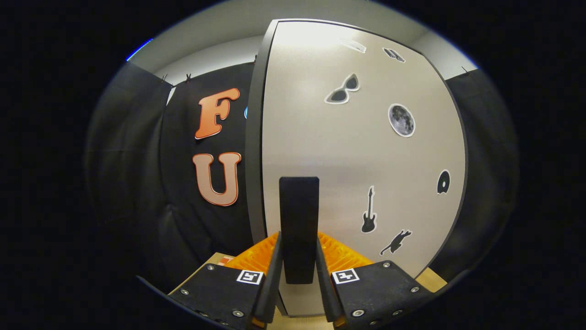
For the log: distance between the surface at (x=383, y=135) and the door handle @ (x=299, y=220)?
1) 237 mm
2) 792 mm
3) 130 mm
4) 433 mm
3)
What's the camera depth reading for the door handle @ (x=299, y=220)?
1) 111 mm
2) 159 mm
1)
I'd like the distance from the camera to the surface at (x=219, y=160).
1) 685 mm
2) 1348 mm
3) 2653 mm
1)
need distance the surface at (x=238, y=151) to the surface at (x=421, y=200)
1) 714 mm
2) 415 mm
1)
How far apart, point to point, are the surface at (x=219, y=160) and the surface at (x=219, y=112)?
1) 323 mm
2) 189 mm
1)
depth check: the surface at (x=297, y=109) beyond the surface at (x=241, y=174)?
1) Yes
2) No
2)
please estimate depth for the surface at (x=238, y=151)
1) 680 mm
2) 1096 mm
1)
Estimate the distance between the camera and the surface at (x=421, y=200).
1) 239 mm
2) 396 mm
3) 144 mm
4) 87 mm
3)
